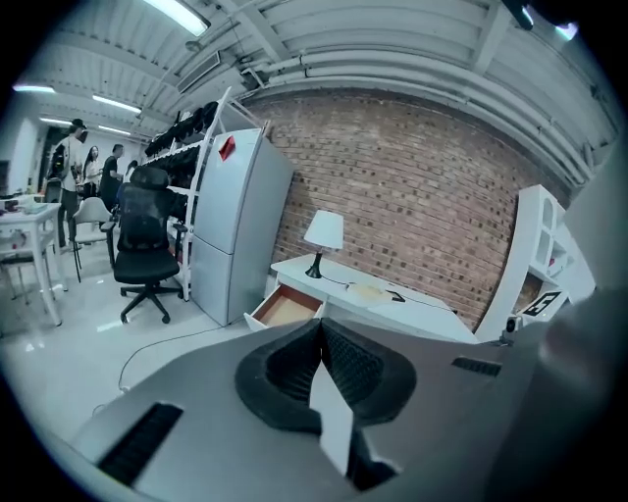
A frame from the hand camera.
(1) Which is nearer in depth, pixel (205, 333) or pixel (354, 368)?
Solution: pixel (354, 368)
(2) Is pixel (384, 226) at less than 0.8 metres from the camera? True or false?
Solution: False.
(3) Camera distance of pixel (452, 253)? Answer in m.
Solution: 0.984
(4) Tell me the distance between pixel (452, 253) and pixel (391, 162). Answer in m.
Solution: 0.934
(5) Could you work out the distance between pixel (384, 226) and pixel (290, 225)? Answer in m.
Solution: 0.859
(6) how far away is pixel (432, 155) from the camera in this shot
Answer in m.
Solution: 0.959
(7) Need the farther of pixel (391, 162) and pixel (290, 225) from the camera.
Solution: pixel (290, 225)
